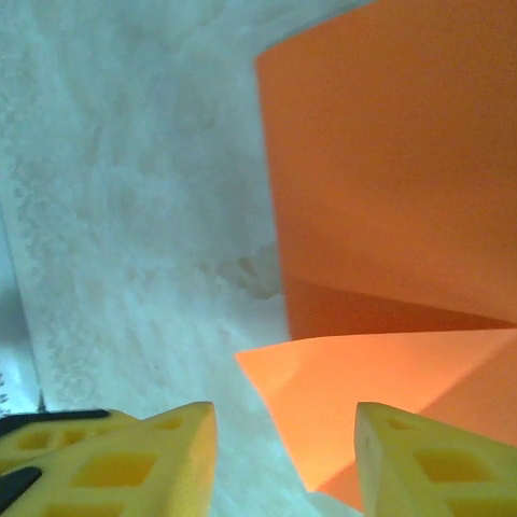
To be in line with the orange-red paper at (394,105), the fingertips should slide 3.5 centimeters right.
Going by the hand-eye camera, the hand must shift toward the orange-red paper up.
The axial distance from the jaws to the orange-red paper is 7.4 centimeters.
